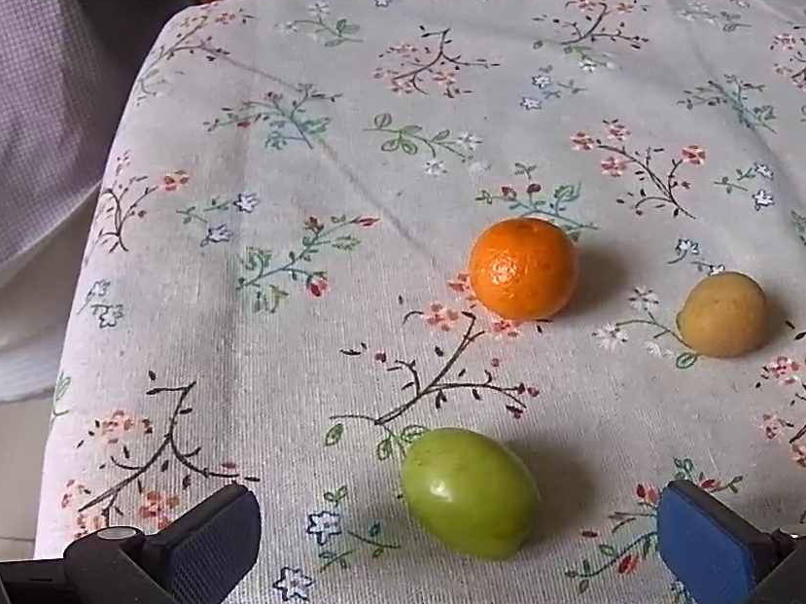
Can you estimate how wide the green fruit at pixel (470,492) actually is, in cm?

about 3.4 centimetres

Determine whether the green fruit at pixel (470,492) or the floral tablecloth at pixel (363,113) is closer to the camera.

the green fruit

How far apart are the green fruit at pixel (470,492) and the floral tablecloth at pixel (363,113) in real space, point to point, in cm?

about 18.3 centimetres

